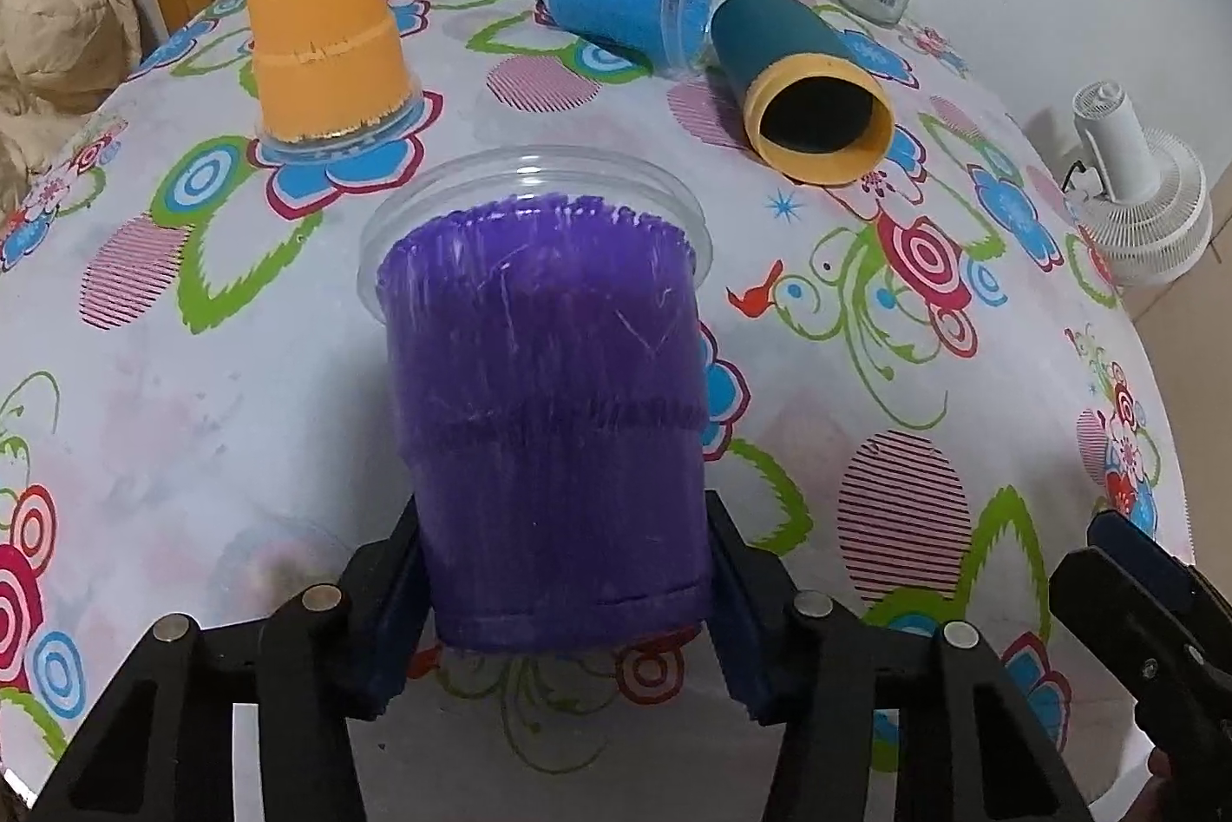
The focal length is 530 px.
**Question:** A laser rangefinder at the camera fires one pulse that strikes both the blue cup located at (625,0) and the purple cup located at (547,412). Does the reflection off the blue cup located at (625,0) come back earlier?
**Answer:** no

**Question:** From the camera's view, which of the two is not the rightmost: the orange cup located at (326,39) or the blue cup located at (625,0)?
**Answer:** the orange cup

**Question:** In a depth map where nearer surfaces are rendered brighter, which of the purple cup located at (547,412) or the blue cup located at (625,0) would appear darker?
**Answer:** the blue cup

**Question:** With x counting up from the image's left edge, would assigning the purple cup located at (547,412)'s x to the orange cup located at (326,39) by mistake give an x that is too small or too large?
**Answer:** too large

